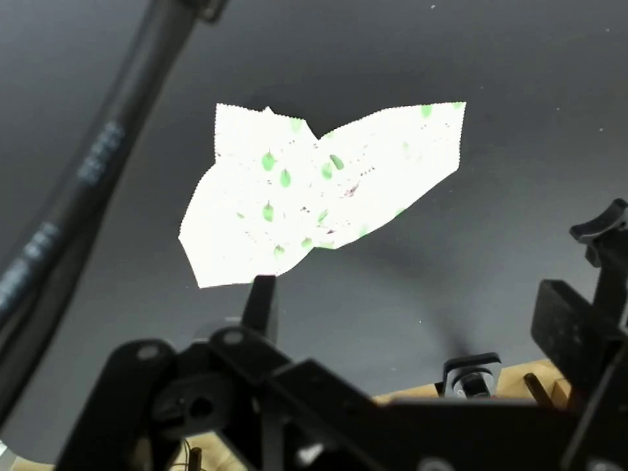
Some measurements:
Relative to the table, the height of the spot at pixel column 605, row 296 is 8.5 inches.
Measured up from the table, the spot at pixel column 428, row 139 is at 0.0 inches.
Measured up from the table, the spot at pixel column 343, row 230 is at 1.2 inches.
